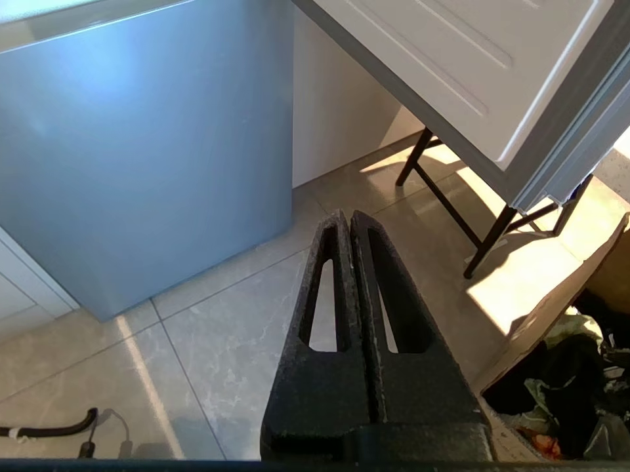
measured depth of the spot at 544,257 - 1.43m
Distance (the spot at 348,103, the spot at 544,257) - 0.84m
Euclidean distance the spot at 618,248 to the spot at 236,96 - 1.02m
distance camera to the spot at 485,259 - 1.28m
